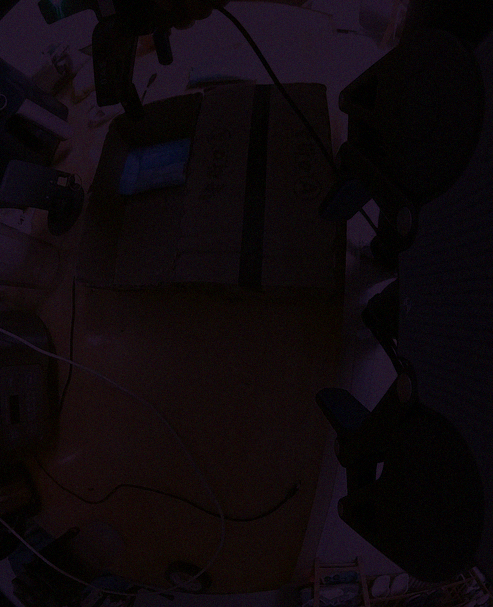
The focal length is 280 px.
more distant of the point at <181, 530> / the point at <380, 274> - the point at <380, 274>
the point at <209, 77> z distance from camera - 13.0in
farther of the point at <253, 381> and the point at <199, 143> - the point at <253, 381>
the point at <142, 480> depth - 12.0in
